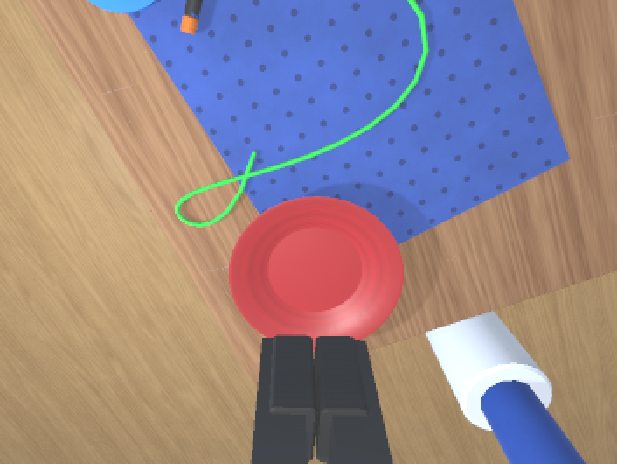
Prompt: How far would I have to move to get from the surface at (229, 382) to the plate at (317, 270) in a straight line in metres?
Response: Taking depth into account, the surface at (229, 382) and the plate at (317, 270) are 1.036 m apart.

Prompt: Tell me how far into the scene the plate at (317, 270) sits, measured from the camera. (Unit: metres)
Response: The z-distance from the camera to the plate at (317, 270) is 0.368 m.

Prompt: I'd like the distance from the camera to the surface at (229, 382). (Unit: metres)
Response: The distance between the lens and the surface at (229, 382) is 1.260 m.

